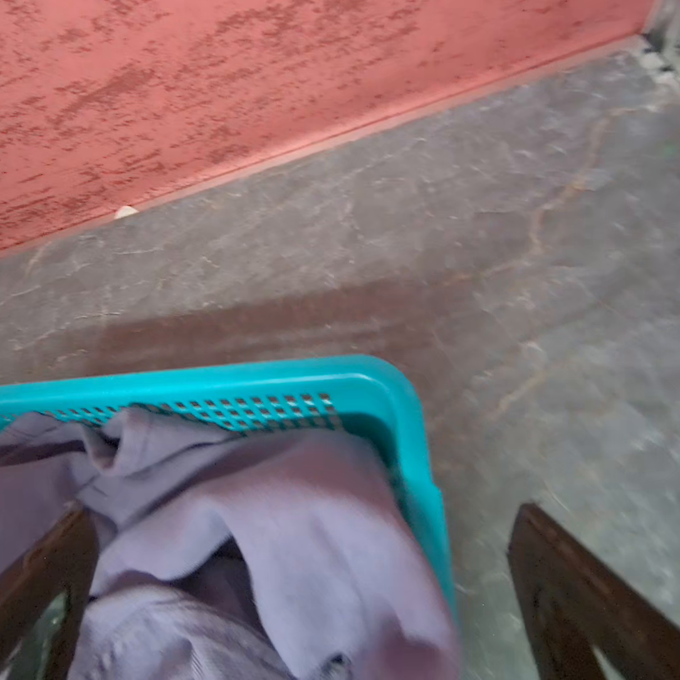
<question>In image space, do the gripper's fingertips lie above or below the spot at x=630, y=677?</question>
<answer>In the frame, the gripper's fingertips are above the spot at x=630, y=677.</answer>
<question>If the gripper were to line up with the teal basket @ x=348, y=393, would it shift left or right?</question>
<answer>My answer: right.</answer>
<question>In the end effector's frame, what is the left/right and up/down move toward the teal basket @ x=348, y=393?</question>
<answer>Shift 28 millimetres to the right and 70 millimetres down.</answer>
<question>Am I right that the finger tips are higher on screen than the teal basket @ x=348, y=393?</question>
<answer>No.</answer>
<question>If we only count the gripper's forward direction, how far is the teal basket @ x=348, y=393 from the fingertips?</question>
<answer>Still 135 millimetres.</answer>
